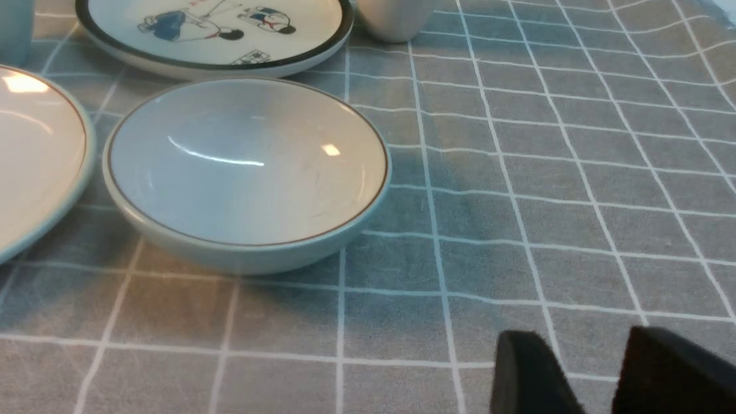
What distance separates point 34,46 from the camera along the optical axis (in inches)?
15.91

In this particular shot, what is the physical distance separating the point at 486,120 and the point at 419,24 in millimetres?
106

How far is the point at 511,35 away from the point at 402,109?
157 mm

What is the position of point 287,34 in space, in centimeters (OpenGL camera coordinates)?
(-5.9, 12.7, -44.8)

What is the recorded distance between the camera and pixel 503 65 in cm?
46.5

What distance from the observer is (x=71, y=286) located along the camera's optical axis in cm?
26.7

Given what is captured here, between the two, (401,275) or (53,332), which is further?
(401,275)

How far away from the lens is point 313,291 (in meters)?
0.28

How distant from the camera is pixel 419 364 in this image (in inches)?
10.20

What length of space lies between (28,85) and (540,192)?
0.974 ft

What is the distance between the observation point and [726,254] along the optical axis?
0.33 m

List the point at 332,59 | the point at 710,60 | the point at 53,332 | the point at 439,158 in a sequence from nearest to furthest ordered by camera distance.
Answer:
the point at 53,332
the point at 439,158
the point at 332,59
the point at 710,60

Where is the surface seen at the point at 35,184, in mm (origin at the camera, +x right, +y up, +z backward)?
(-162, 11, -295)

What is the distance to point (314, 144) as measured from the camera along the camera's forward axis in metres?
0.32

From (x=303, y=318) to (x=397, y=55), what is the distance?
0.836 feet

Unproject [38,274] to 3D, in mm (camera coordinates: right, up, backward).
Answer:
(-146, -30, -269)

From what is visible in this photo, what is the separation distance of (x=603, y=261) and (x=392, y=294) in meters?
0.12

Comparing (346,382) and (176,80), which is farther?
(176,80)

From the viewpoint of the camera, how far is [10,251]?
25.3 cm

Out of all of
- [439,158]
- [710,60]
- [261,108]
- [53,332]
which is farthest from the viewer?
[710,60]

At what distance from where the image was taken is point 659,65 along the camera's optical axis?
0.49 meters

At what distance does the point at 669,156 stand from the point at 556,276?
15.2 cm

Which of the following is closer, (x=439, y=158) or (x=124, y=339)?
(x=124, y=339)
